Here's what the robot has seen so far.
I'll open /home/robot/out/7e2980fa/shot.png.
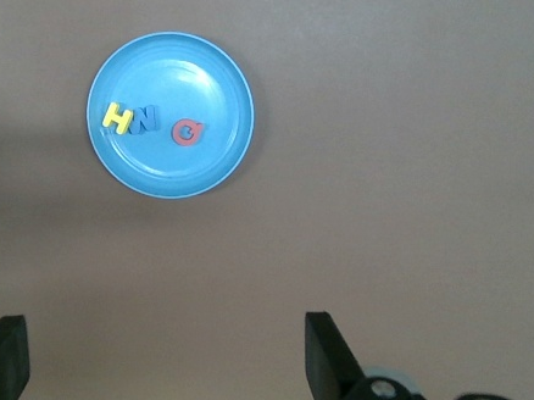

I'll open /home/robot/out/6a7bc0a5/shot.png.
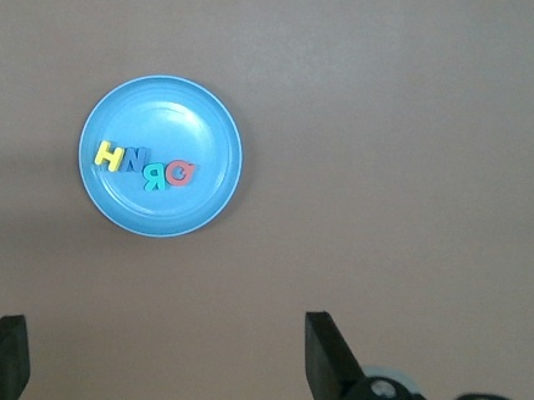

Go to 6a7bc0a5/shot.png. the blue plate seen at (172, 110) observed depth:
23.0 in
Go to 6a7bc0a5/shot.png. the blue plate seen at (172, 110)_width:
7.9 in
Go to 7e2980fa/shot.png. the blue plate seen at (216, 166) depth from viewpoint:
22.8 in
